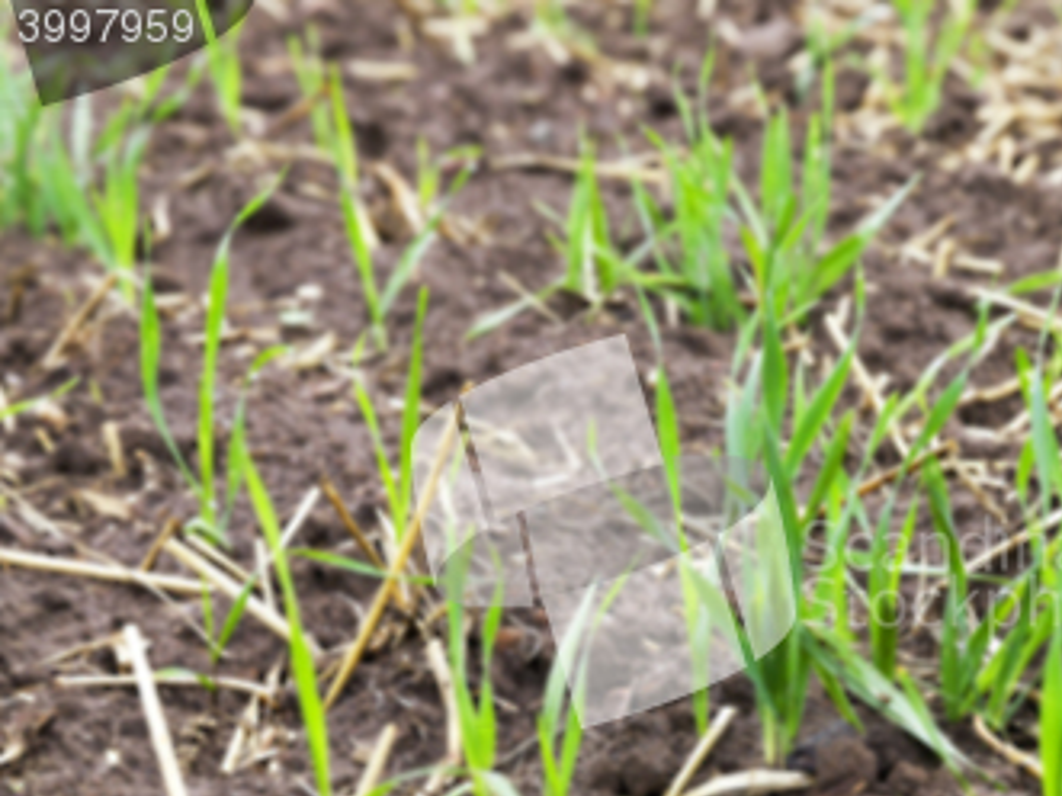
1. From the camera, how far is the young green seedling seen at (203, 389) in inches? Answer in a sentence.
The estimated depth of the young green seedling seen at (203, 389) from the camera is 29.7 inches.
